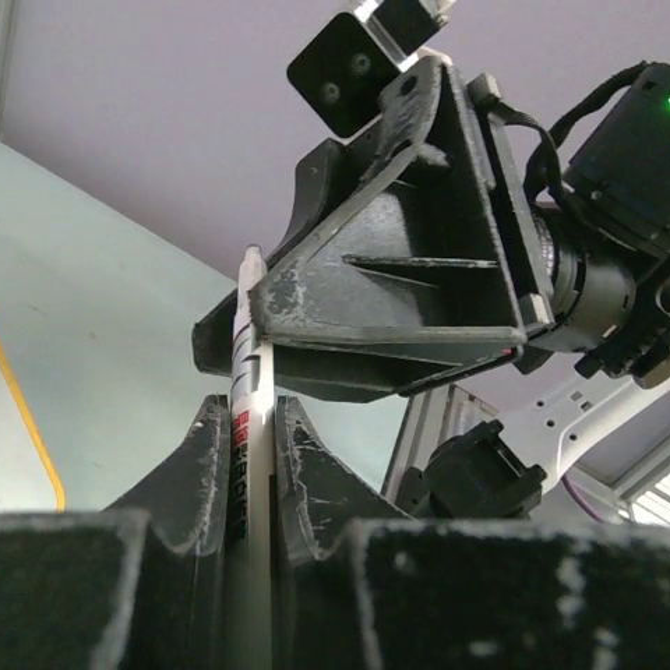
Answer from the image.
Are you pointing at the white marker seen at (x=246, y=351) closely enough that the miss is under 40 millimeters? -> Yes.
